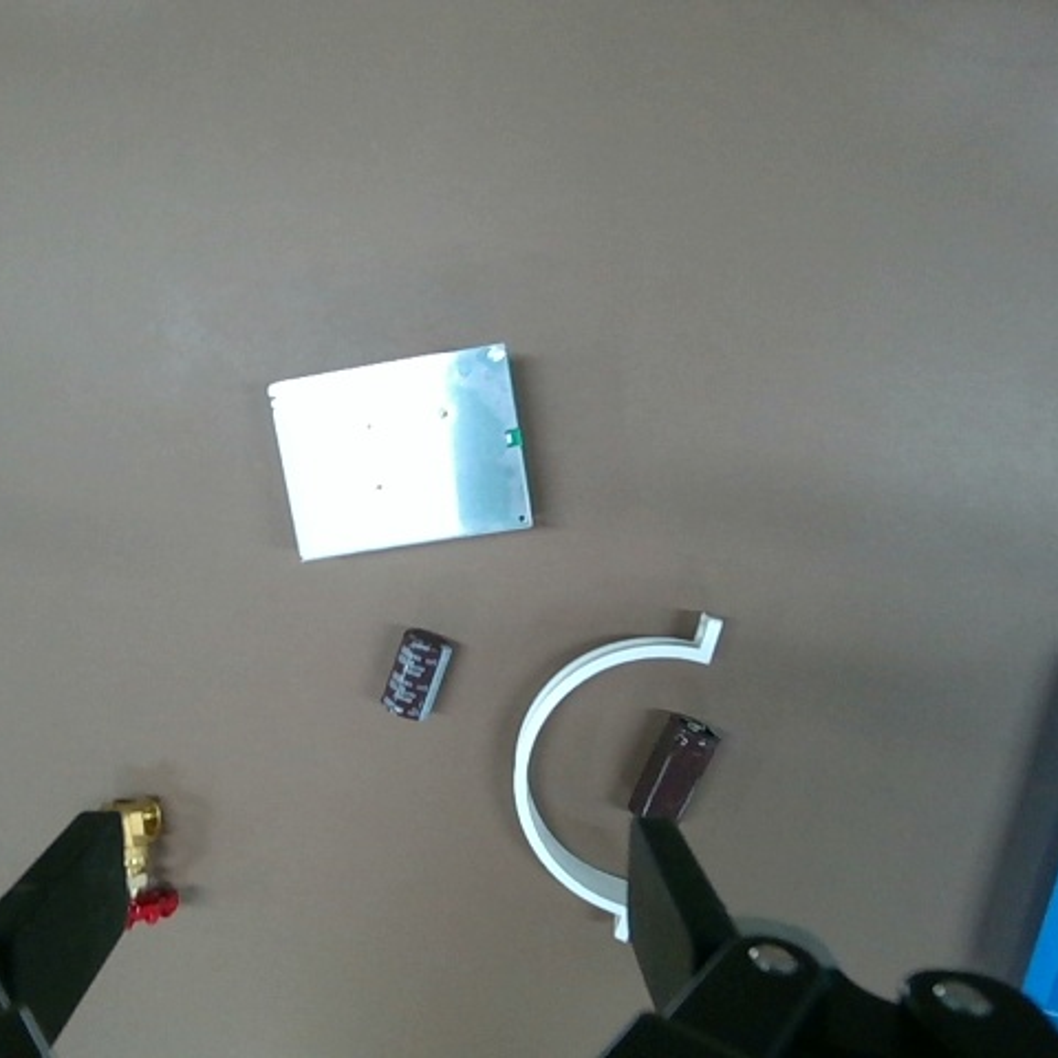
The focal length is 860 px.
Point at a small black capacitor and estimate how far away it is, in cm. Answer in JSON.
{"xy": [417, 673], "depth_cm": 48.7}
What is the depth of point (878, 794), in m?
0.493
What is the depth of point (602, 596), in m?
0.497
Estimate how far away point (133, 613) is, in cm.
53.3
